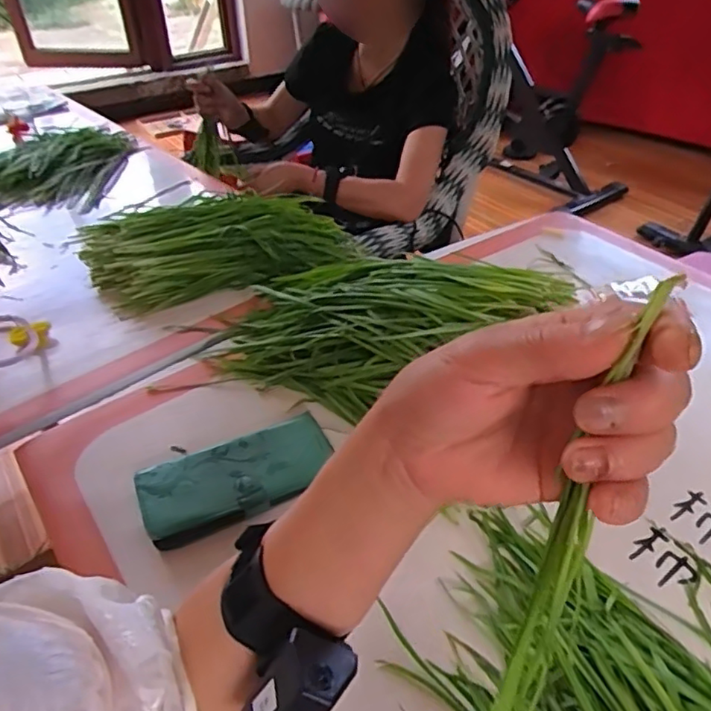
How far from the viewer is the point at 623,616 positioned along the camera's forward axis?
1.308ft

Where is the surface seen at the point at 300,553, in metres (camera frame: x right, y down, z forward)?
(-0.026, 0.095, 0.283)

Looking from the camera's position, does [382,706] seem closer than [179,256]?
Yes

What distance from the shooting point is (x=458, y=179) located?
45.01 inches

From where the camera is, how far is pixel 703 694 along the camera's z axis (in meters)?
0.353

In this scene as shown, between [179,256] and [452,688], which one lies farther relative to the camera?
[179,256]

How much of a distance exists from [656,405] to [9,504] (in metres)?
0.581

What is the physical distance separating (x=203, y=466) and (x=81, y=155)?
29.72 inches

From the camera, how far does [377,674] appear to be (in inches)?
15.27

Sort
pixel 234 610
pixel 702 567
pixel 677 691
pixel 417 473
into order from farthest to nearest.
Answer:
pixel 702 567
pixel 677 691
pixel 234 610
pixel 417 473

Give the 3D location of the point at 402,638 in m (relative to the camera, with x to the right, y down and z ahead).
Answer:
(0.032, 0.193, 0.401)

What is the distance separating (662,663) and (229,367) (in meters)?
0.444

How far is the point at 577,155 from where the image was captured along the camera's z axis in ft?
8.662

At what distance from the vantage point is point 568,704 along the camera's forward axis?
1.194 ft

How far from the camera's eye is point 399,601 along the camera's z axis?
1.378ft

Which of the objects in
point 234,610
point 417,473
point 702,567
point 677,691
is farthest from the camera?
point 702,567

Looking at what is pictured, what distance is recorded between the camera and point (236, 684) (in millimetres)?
301

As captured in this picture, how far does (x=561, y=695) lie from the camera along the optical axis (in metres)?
0.368

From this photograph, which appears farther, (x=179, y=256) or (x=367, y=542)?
(x=179, y=256)

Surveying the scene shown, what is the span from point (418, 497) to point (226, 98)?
1.012 metres

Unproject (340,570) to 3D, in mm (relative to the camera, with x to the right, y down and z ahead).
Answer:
(-7, 99, 271)

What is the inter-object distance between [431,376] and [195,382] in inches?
16.68

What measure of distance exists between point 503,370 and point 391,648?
0.273m
